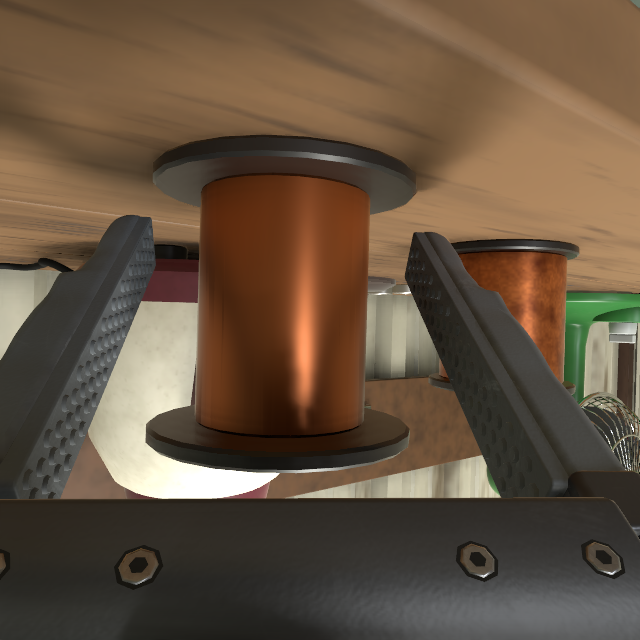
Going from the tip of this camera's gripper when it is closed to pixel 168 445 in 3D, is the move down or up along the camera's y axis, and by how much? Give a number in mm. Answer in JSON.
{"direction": "down", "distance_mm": 55}

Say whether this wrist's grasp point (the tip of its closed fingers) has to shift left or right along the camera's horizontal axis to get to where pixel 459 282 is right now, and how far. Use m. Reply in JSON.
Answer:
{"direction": "right", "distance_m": 0.048}

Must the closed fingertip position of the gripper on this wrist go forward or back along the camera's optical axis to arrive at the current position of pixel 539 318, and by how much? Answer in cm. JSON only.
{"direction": "forward", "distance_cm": 10.1}

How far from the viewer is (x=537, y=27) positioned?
92 millimetres

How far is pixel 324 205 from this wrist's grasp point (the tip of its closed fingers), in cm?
3.1

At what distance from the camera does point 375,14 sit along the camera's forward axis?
7.3 cm

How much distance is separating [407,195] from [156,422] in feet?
0.331

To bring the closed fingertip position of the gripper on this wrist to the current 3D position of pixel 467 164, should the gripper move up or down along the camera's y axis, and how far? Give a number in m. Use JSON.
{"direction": "up", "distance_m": 0.019}

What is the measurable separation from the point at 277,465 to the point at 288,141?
0.250ft

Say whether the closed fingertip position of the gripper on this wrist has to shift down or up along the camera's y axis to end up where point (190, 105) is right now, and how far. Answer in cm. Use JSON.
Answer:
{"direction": "up", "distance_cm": 2.1}

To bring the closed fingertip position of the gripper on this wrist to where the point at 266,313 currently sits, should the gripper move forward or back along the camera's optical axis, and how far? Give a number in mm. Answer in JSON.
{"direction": "back", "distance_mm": 31}

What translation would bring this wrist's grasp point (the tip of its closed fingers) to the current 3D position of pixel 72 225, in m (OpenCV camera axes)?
(-0.113, -0.024, 0.094)

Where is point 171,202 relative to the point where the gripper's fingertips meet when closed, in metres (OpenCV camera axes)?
(-0.046, -0.022, 0.034)

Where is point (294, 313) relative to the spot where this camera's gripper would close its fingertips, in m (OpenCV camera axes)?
(0.005, 0.021, -0.030)

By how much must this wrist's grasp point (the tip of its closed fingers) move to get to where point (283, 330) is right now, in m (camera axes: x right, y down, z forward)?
(0.002, 0.026, -0.030)

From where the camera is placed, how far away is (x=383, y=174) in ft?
0.444

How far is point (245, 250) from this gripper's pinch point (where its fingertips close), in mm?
31

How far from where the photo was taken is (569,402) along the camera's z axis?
0.099 metres

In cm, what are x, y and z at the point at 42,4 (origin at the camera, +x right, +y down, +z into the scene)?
(-3.9, -4.4, 7.3)

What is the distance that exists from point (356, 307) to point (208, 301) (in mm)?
42
